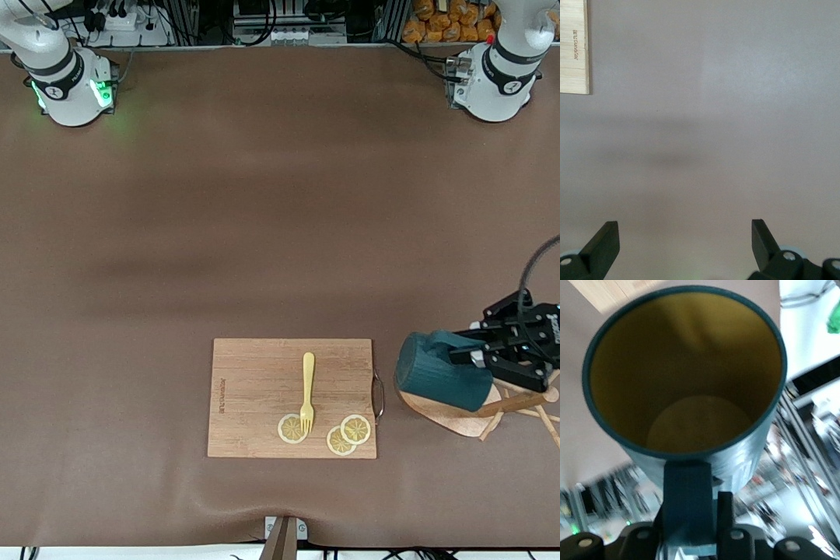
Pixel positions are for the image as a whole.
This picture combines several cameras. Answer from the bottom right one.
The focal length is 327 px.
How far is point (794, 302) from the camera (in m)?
0.970
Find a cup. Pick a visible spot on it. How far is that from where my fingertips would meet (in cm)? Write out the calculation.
Where the fingertips would meet: pixel (698, 521), depth ≈ 16.4 cm
Cup: pixel (687, 386), depth ≈ 20.7 cm
Forward = object depth - fingertip depth = 20.7 - 16.4 = 4.3 cm
Right of the fingertips ≈ -1.0 cm
Down from the fingertips ≈ -7.0 cm
Straight-line distance = √(forward² + right² + down²) = √(4.3² + (-1.0)² + (-7.0)²) = 8.3 cm
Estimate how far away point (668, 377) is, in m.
0.195
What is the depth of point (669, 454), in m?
0.118
